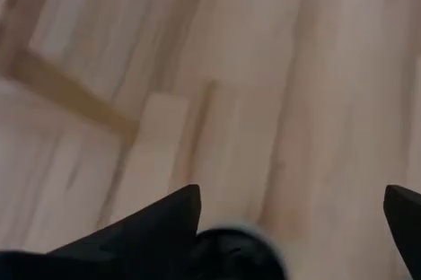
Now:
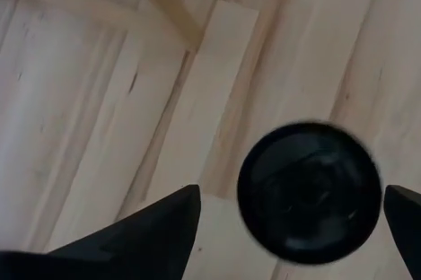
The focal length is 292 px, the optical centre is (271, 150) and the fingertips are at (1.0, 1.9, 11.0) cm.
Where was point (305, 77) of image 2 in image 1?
[239, 153]
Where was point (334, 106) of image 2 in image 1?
[269, 176]
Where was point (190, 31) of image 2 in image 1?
[125, 128]
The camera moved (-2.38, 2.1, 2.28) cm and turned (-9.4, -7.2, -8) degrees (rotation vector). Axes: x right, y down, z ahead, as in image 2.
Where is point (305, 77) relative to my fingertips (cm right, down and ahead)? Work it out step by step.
In image 1: (239, 153)
Lens distortion: small
Without the rotation = (239, 153) rotated by (9.4, 7.2, 8) degrees = (279, 103)
Shift in x = 279 - 305 = -26 px
Pixels from centre = 279 - 271 = 8 px
Depth = (focal length * move right - pixels from centre * move ahead) / shift = (292 * (-2.38) - 8 * 2.28) / (-26) = (-694.96 - 18.24) / (-26) = -713.2 / (-26) = 27.4 cm
Right of the camera = (x - centre x) * depth / focal length = (305 - 271) * 27.4 / 292 = 3.2 cm
Down from the camera = (y - centre y) * depth / focal length = (77 - 150) * 27.4 / 292 = -6.8 cm
From the fingertips = (right, down, depth) - fingertips = (3.2, -6.8, 27.4) - (1.0, 1.9, 11.0) = (2.2, -8.7, 16.4) cm
Between the fingers? no
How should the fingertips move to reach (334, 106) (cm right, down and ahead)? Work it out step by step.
In image 1: (269, 176)
Lens distortion: small
Without the rotation = (269, 176) rotated by (9.4, 7.2, 8) degrees = (306, 130)
Shift in x = 306 - 334 = -28 px
Pixels from centre = 306 - 271 = 35 px
Depth = (focal length * move right - pixels from centre * move ahead) / shift = (292 * (-2.38) - 35 * 2.28) / (-28) = (-694.96 - 79.8) / (-28) = -774.76 / (-28) = 27.7 cm
Right of the camera = (x - centre x) * depth / focal length = (334 - 271) * 27.7 / 292 = 6.0 cm
Down from the camera = (y - centre y) * depth / focal length = (106 - 150) * 27.7 / 292 = -4.2 cm
From the fingertips = (right, down, depth) - fingertips = (6.0, -4.2, 27.7) - (1.0, 1.9, 11.0) = (5.0, -6.1, 16.7) cm
Between the fingers? no
